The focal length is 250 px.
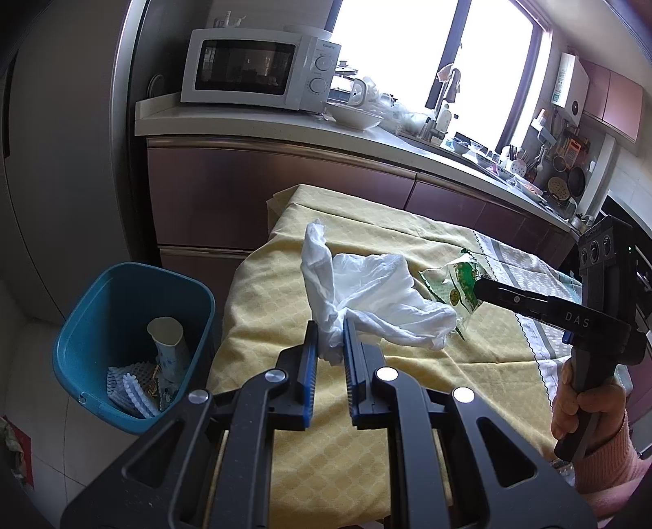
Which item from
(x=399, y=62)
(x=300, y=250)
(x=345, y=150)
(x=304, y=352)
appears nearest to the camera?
(x=304, y=352)

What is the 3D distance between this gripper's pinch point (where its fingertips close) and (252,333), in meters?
0.084

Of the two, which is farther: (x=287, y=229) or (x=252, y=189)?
(x=252, y=189)

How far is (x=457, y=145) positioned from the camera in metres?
1.142

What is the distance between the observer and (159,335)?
274 millimetres

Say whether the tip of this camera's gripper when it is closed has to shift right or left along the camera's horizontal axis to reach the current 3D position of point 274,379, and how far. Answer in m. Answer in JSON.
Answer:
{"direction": "left", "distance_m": 0.018}

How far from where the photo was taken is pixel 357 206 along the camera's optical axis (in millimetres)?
414

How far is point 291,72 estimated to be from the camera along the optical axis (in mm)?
536

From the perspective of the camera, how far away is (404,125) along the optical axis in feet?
3.295

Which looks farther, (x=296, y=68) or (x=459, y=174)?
(x=459, y=174)

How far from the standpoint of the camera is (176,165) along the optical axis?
481mm

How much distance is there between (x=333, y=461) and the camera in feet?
0.418

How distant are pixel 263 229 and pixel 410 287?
0.573 metres

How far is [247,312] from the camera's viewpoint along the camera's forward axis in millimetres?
204

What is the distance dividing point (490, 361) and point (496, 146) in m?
1.796

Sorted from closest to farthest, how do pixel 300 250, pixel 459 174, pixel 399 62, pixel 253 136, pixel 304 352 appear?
pixel 304 352 → pixel 300 250 → pixel 253 136 → pixel 459 174 → pixel 399 62

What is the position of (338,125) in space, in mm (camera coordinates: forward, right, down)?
(636, 29, -394)

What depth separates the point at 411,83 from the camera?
1013 millimetres

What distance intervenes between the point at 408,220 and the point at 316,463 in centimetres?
40.3

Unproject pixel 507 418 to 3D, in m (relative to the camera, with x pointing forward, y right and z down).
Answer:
(0.166, 0.178, 0.154)

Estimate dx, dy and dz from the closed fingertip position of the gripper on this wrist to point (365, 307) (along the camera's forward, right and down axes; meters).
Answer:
(0.002, 0.020, -0.012)

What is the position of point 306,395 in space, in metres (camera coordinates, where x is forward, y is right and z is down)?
(0.073, -0.007, 0.043)

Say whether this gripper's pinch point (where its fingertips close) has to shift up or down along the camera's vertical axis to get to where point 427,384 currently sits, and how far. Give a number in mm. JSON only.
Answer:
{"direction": "down", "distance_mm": 71}

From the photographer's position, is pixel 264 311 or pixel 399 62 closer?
pixel 264 311

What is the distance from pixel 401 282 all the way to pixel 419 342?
0.037 metres

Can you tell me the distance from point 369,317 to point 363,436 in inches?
3.81

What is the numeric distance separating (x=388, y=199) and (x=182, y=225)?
575 millimetres
